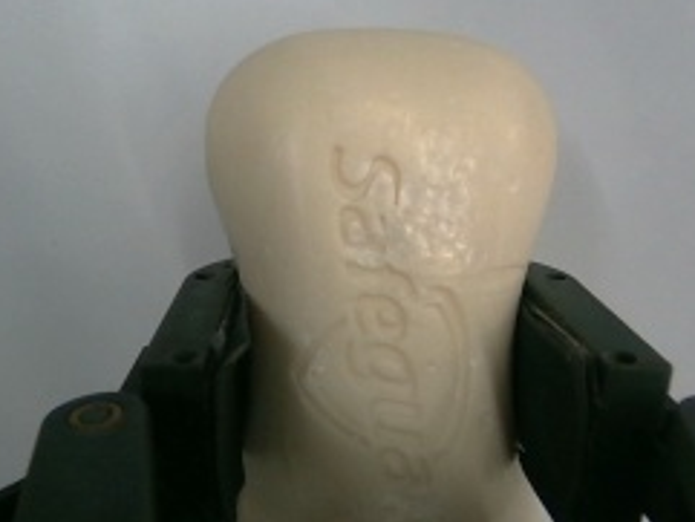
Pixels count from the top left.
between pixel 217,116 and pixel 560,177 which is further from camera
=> pixel 560,177
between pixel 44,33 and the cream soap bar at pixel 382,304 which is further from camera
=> pixel 44,33
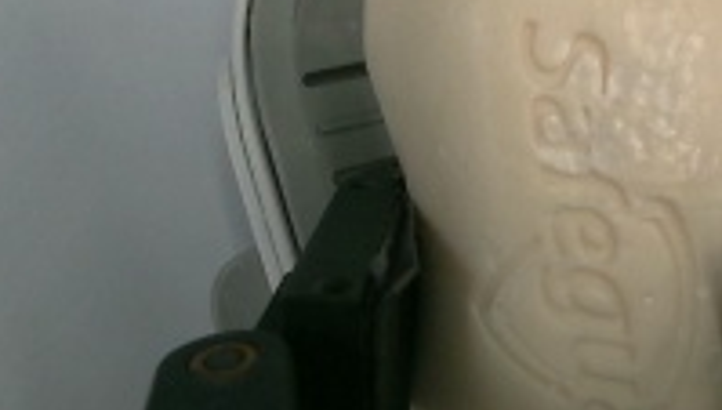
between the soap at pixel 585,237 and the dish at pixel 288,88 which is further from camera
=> the dish
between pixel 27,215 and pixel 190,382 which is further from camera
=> pixel 27,215
